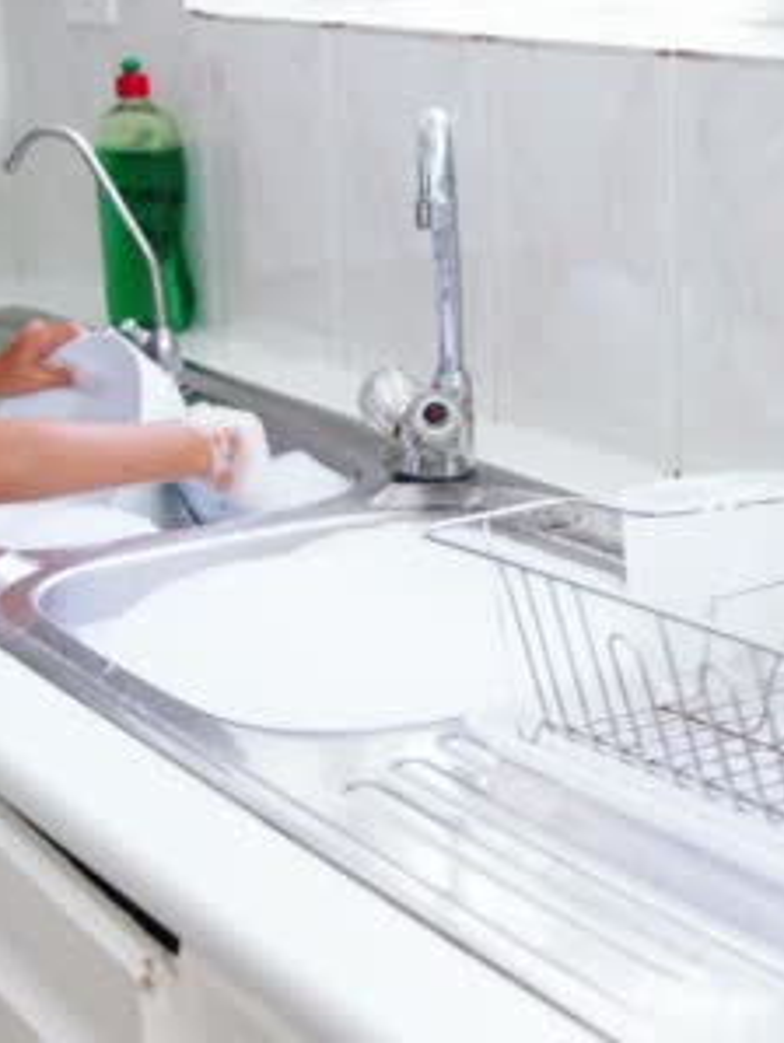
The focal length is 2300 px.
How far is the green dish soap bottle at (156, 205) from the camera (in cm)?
215.2
